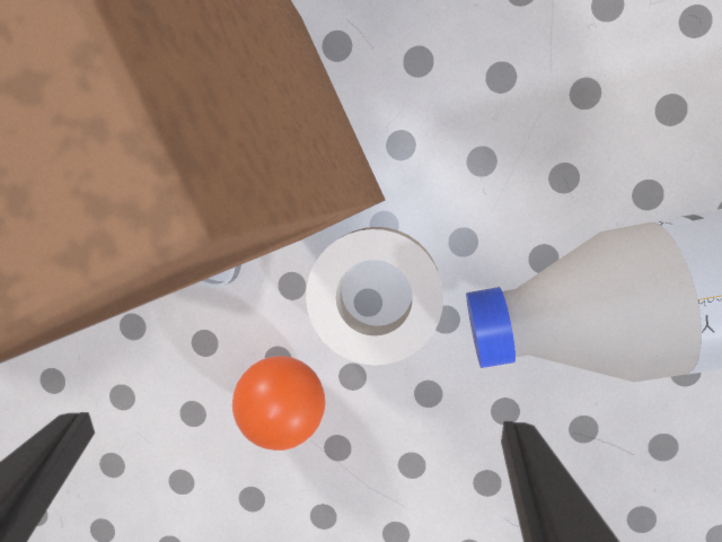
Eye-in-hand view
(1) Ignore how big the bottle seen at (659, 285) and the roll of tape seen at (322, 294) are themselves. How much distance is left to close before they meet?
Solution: around 1 cm
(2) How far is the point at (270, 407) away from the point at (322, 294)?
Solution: around 5 cm
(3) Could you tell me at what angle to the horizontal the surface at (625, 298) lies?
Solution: around 30 degrees
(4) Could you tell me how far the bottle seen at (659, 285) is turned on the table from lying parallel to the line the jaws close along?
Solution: around 11 degrees
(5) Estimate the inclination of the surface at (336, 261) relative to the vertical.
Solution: around 90 degrees
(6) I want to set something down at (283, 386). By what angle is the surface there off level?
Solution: around 43 degrees
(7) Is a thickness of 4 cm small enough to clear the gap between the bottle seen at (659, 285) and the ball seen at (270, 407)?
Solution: yes
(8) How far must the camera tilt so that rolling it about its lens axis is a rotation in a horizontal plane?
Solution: around 9 degrees
